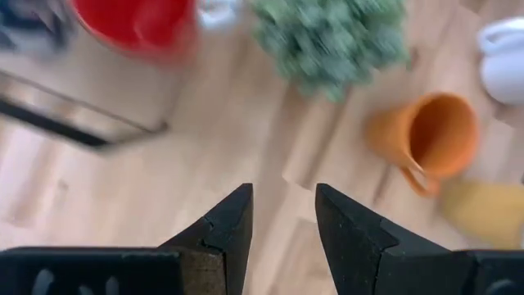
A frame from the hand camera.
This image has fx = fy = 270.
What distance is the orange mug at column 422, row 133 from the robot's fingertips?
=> Around 0.317 m
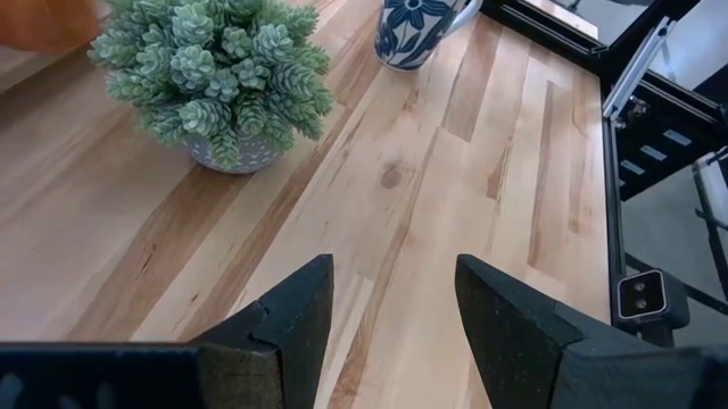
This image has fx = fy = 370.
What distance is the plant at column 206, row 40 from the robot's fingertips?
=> Around 0.177 m
